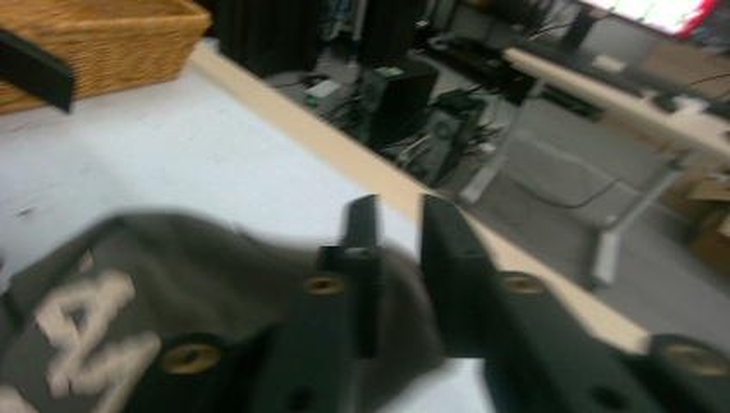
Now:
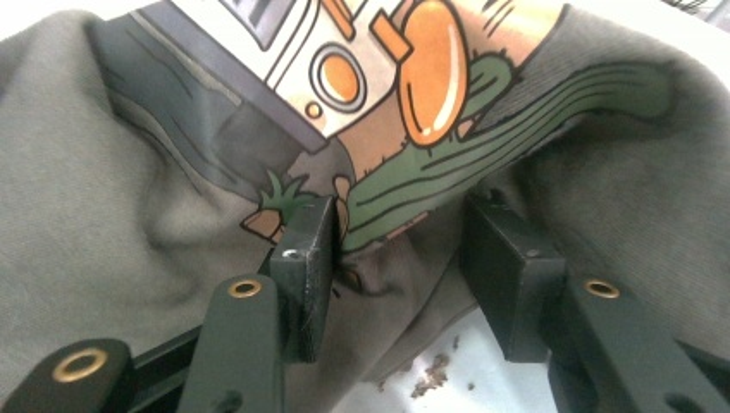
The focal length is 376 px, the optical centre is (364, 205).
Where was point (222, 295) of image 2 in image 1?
on the gripper
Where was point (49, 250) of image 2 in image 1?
out of view
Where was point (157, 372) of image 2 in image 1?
on the gripper
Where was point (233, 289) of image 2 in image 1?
on the gripper
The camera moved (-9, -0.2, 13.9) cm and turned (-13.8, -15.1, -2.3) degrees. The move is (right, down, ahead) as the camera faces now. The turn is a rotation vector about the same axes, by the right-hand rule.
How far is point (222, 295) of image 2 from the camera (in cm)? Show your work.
Same point in image 1: it moves with the camera, so can't triangulate
Estimated depth ≈ 6.4 cm
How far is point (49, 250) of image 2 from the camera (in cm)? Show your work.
Same point in image 1: out of view, so can't triangulate
Estimated depth ≈ 8.8 cm
